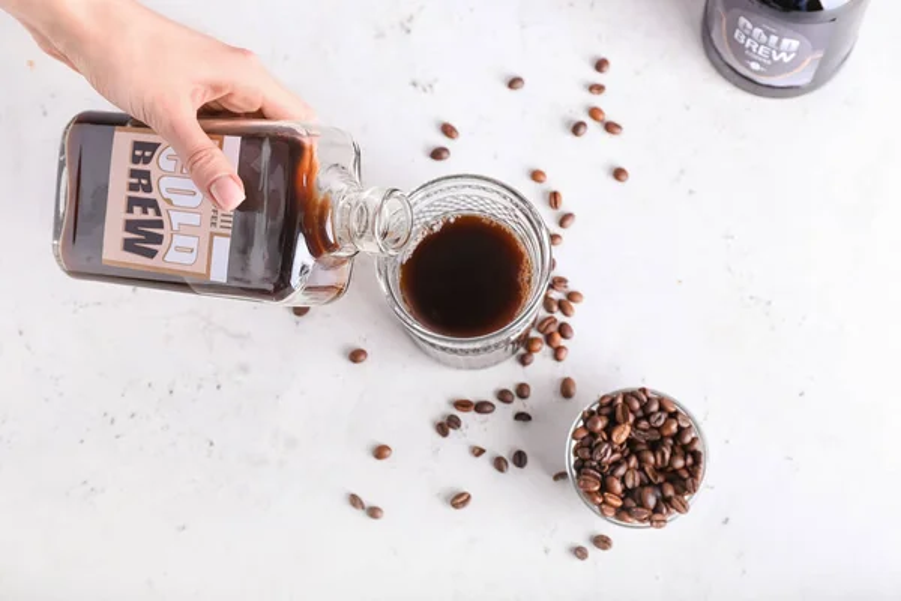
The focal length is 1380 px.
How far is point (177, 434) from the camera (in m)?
0.753
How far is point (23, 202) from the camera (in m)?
0.771
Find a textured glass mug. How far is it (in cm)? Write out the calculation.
Pixel: (499, 211)
Opposite edges: (466, 368), (478, 176)
Apparent size = √((478 - 466)² + (368 - 176)²) = 192 px
Physical size ≈ 9.7 cm
Depth = focal length · physical size / apparent size = 1380 · 9.7 / 192 = 69.7 cm
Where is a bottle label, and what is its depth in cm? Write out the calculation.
Pixel: (164, 211)
Opposite edges: (120, 128), (200, 280)
Apparent size = √((200 - 120)² + (280 - 128)²) = 172 px
Physical size ≈ 7.8 cm
Depth = focal length · physical size / apparent size = 1380 · 7.8 / 172 = 62.6 cm
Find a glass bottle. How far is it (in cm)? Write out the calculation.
Pixel: (209, 242)
Opposite edges: (59, 200), (410, 224)
Apparent size = √((410 - 59)² + (224 - 200)²) = 352 px
Physical size ≈ 16.1 cm
Depth = focal length · physical size / apparent size = 1380 · 16.1 / 352 = 63.1 cm
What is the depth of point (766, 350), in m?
0.744
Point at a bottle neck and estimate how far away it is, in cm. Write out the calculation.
Pixel: (371, 220)
Opposite edges: (332, 209), (412, 230)
Apparent size = √((412 - 332)² + (230 - 209)²) = 83 px
Physical size ≈ 3.7 cm
Depth = focal length · physical size / apparent size = 1380 · 3.7 / 83 = 61.5 cm
